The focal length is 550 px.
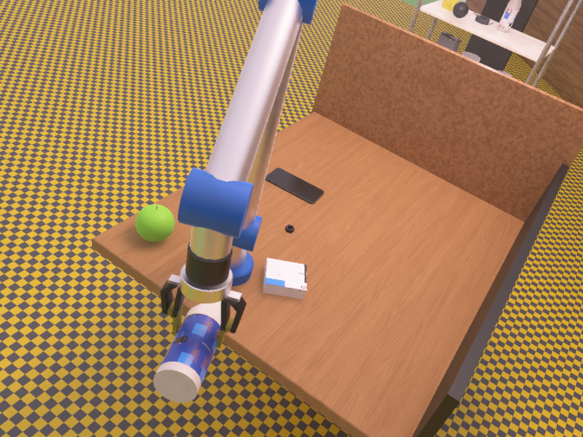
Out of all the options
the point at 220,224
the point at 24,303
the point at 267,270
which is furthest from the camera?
the point at 24,303

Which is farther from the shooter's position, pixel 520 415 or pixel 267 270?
pixel 520 415

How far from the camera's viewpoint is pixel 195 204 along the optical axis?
0.671 meters

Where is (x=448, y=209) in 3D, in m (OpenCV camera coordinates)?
(0.443, -0.026, 1.565)

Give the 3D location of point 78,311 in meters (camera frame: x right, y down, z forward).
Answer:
(-0.693, 0.303, 1.802)

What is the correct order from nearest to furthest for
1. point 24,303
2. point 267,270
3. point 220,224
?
point 220,224, point 267,270, point 24,303

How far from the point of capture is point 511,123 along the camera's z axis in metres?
1.508

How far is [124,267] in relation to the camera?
1.145 meters

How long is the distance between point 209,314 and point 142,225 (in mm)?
385

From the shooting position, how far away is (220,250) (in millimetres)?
719

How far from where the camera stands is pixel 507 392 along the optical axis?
195.5 cm

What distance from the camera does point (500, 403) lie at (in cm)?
190.9

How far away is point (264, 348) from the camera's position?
1.047 meters

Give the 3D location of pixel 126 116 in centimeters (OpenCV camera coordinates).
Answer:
(-82.1, -50.6, 275.0)

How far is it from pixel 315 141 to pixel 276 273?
632 mm

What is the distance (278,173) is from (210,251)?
796 millimetres

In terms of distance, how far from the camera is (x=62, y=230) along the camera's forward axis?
2063 millimetres

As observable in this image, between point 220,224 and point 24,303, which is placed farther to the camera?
point 24,303

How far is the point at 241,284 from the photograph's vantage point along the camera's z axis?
3.807ft

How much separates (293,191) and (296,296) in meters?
0.369

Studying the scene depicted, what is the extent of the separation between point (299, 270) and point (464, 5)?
1.715 meters

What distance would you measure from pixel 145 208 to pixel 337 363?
0.508 meters
